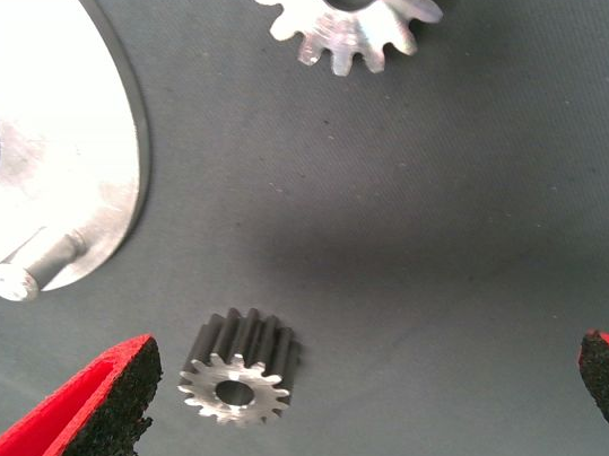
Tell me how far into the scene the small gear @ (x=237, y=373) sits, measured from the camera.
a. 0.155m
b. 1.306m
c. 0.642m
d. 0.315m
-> a
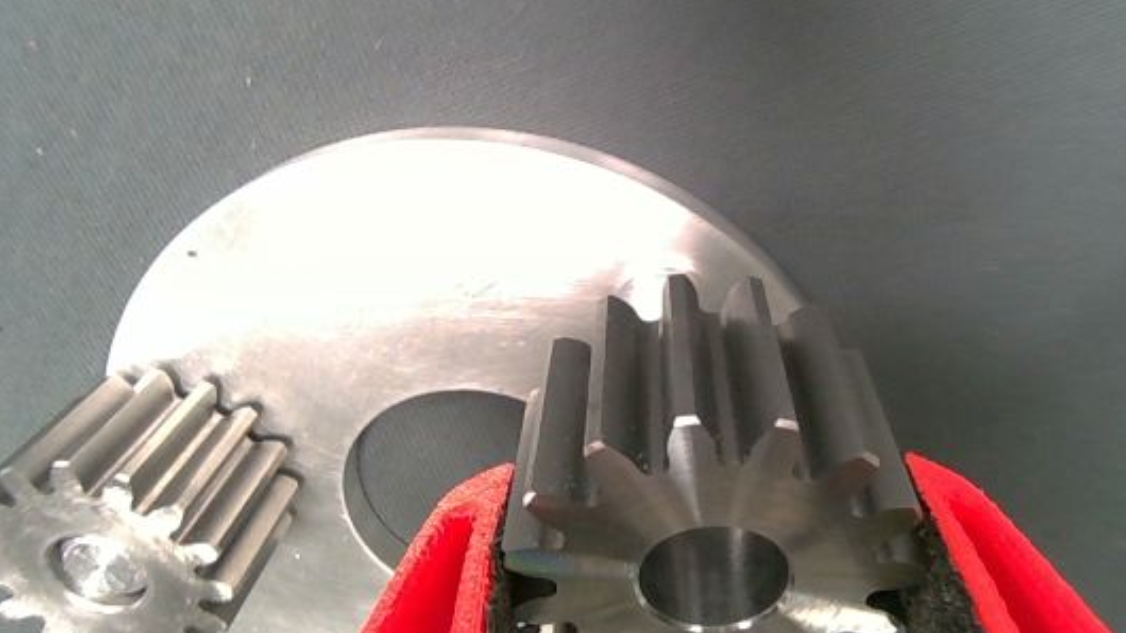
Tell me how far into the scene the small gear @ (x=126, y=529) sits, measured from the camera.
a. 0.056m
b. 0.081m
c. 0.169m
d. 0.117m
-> d
